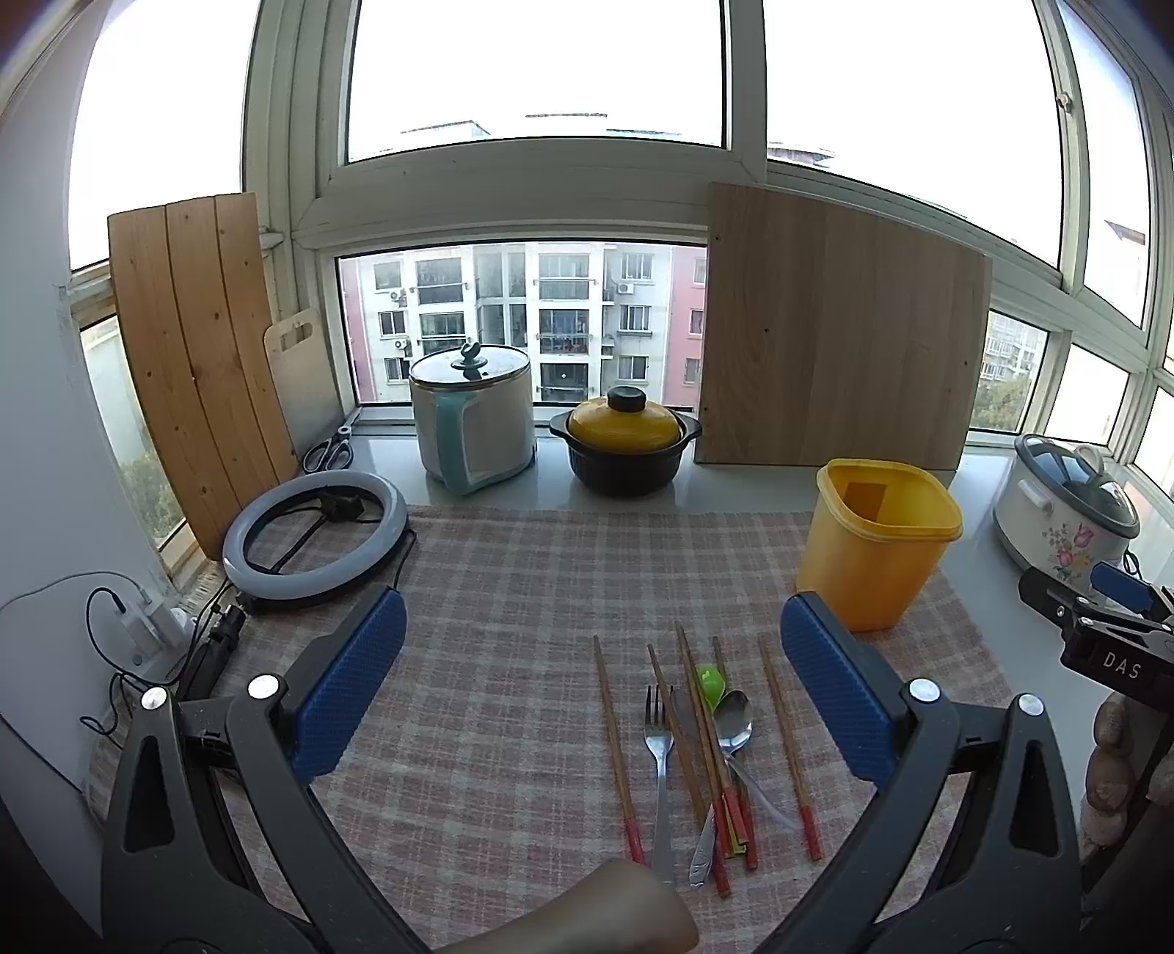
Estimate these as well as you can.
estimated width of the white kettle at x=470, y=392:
15.7 cm
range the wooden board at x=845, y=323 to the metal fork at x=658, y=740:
59.8 cm
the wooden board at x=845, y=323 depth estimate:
57.1 cm
